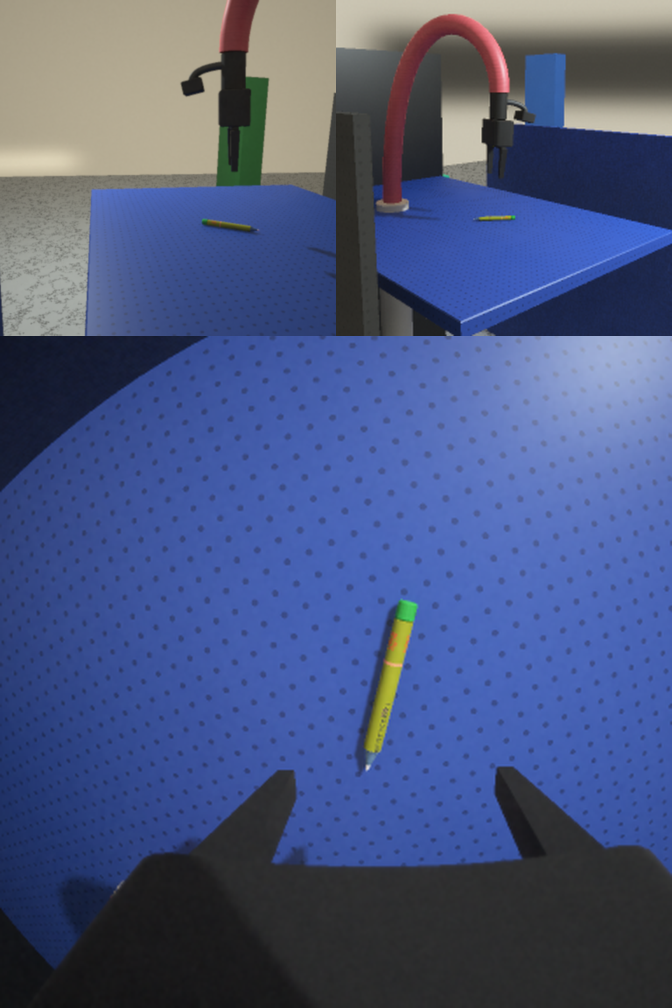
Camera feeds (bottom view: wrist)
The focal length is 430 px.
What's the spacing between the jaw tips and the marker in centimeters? About 10.5 centimetres straight-line.
